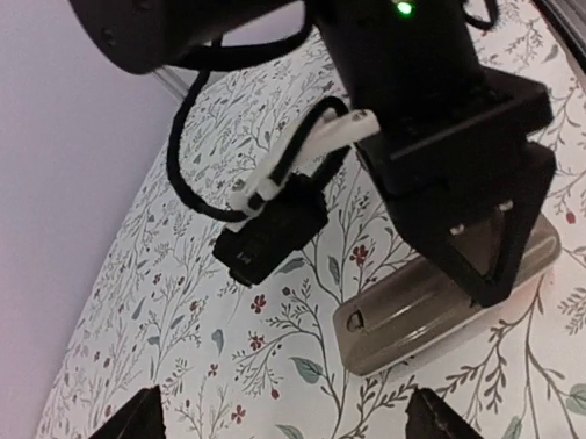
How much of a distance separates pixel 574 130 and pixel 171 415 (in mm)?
383

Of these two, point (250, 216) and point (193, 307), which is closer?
point (250, 216)

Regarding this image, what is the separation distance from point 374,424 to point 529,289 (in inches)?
4.42

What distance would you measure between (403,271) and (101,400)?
0.383 metres

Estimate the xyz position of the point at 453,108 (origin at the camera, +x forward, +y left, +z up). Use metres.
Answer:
(0.123, -0.054, 0.037)

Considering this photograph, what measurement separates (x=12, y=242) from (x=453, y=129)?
25.87 inches

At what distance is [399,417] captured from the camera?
0.192 meters

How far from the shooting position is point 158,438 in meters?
0.090

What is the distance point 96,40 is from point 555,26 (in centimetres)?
37.0

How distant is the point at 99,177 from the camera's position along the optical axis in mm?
687

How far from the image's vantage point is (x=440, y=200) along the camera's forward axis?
0.428 feet

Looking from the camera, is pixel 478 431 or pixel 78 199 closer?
pixel 478 431

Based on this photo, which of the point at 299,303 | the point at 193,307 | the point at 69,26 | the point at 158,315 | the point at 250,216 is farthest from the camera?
the point at 69,26

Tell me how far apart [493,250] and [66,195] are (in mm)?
679

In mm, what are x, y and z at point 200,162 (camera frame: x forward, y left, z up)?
(586, 141, 87)

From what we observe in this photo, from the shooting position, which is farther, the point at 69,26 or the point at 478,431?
the point at 69,26

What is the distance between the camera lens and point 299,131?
0.146 m

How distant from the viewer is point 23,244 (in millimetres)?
545

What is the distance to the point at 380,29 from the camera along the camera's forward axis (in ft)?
0.395

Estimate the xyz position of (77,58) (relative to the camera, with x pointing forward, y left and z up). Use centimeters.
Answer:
(69.5, 45.0, 33.4)

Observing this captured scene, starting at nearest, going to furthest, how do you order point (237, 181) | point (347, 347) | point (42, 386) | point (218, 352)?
point (347, 347)
point (218, 352)
point (237, 181)
point (42, 386)

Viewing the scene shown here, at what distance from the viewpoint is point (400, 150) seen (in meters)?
0.117

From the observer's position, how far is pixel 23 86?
1.941 feet
